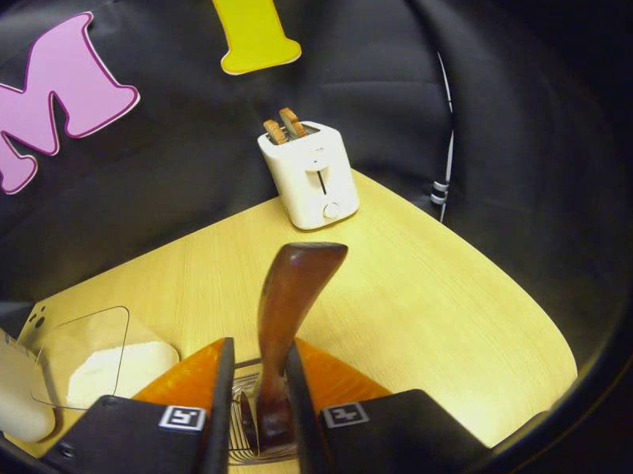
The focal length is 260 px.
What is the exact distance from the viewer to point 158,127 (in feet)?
1.056

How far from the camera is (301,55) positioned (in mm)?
357

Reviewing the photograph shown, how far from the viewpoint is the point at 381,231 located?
35.7 cm

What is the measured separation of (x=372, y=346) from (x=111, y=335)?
32.2cm

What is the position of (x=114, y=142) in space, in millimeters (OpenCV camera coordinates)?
(-322, -187, 290)

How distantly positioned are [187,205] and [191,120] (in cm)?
19.8

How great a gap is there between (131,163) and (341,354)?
0.459 meters

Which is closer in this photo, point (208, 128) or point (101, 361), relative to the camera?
point (101, 361)

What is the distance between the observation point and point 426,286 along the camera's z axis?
26.4 cm

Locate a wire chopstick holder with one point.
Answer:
[238, 436]

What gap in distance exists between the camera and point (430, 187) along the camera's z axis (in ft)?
1.805

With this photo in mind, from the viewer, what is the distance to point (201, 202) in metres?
0.472

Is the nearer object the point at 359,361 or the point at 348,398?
the point at 348,398

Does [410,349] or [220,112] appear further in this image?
[220,112]

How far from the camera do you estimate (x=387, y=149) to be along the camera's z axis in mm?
507

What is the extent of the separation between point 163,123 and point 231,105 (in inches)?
4.89

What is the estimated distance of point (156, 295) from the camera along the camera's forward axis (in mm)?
354

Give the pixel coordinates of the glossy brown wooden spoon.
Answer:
(290, 315)

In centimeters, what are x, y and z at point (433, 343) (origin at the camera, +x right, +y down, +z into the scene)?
(12.2, 11.3, 20.8)
